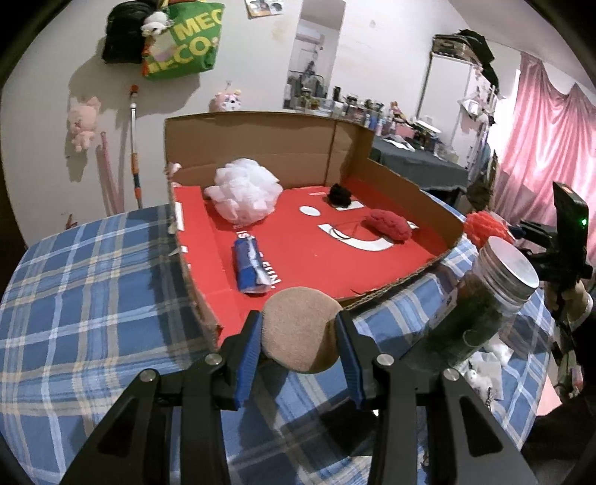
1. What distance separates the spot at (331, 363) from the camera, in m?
0.107 meters
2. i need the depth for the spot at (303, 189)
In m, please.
0.406 meters
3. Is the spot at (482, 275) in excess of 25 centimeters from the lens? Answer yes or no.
no
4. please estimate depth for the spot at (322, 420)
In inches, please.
5.3 inches
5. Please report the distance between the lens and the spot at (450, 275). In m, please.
0.289 meters
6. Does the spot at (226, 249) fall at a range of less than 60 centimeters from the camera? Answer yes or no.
yes
